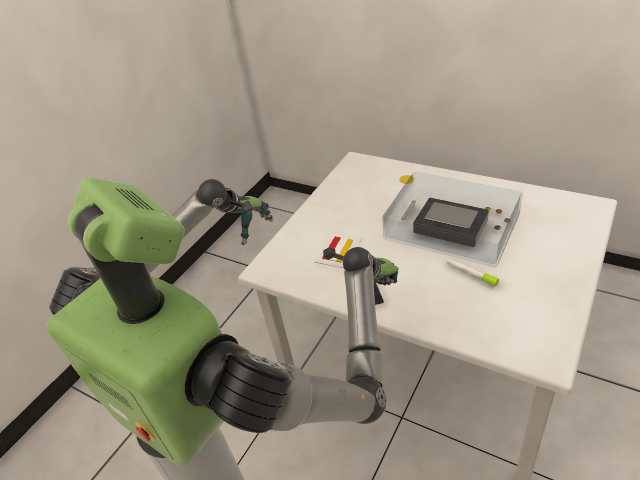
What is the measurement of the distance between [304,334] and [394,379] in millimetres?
490

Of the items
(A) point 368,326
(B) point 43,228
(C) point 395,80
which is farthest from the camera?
(C) point 395,80

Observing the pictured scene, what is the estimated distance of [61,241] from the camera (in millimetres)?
2240

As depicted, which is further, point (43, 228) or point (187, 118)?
point (187, 118)

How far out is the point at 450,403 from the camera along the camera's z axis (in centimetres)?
215.0

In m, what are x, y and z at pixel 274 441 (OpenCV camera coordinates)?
(-0.183, 0.810, 2.123)

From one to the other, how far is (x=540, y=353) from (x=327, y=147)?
1.93 metres

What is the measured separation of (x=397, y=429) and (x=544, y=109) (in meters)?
1.50

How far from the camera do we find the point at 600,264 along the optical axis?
165.5cm

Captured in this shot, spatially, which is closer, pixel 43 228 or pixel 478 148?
pixel 43 228

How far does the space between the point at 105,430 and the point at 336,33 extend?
6.912ft

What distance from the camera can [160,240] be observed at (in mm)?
761

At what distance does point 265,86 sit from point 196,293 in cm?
123.2

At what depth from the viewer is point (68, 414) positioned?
2.35 metres

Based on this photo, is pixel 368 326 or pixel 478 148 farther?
pixel 478 148

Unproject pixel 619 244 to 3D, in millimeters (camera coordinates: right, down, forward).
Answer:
(1439, 22, 2537)

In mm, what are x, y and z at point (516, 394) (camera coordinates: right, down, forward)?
(798, 627, 2142)

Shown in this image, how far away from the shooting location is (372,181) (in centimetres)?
215.2

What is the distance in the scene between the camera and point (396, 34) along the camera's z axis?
2.43 m

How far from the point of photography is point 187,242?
2940 mm

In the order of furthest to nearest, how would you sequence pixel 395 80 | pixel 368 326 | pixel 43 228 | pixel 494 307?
pixel 395 80, pixel 43 228, pixel 494 307, pixel 368 326

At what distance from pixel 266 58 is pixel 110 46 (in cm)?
90.9

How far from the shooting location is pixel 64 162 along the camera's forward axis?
216.4 centimetres
